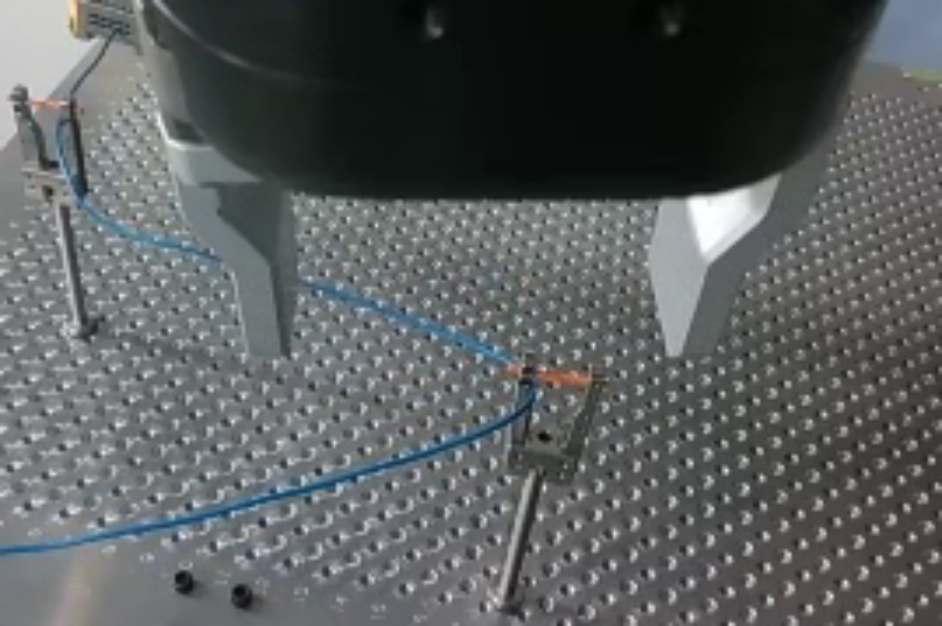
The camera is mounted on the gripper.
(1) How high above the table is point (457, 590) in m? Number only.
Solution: 0.000
